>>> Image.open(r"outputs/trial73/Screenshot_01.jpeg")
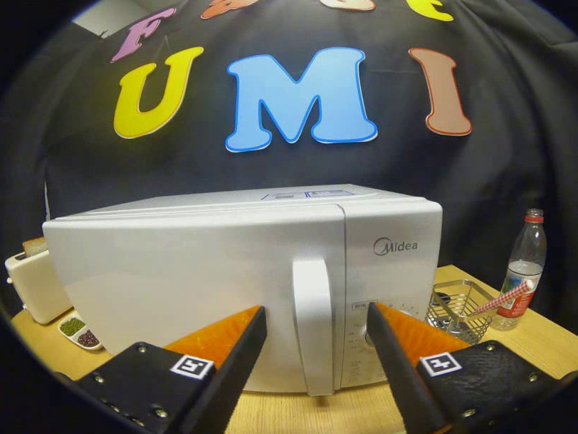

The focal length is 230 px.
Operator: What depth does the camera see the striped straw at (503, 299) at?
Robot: Around 157 millimeters.
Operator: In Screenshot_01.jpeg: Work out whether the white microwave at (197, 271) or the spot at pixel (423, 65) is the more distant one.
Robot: The spot at pixel (423, 65).
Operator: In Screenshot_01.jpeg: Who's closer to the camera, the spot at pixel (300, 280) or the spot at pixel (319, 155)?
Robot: The spot at pixel (300, 280).
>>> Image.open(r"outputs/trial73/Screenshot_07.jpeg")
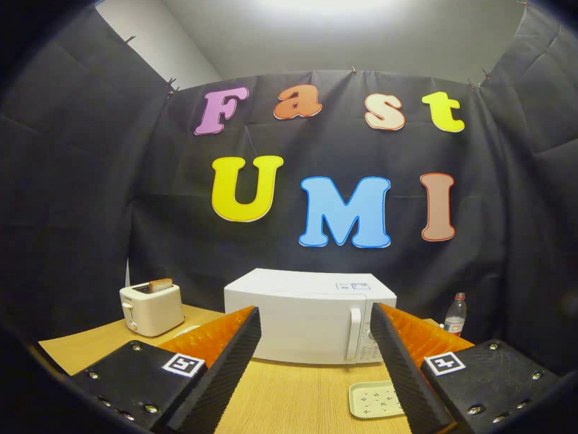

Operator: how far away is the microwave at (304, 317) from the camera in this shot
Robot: Around 473 millimeters.
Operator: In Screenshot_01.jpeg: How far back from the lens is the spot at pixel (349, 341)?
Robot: Around 150 millimeters.
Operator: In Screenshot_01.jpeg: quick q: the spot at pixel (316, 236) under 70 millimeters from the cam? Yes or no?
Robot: No.
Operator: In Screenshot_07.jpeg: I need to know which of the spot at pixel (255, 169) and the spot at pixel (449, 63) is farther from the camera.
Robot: The spot at pixel (449, 63).
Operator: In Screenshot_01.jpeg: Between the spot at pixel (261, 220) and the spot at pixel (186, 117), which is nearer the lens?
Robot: The spot at pixel (261, 220).
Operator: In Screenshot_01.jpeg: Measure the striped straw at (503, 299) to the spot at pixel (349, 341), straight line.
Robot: Around 187 millimeters.
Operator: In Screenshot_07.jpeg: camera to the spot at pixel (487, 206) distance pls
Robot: Around 679 millimeters.
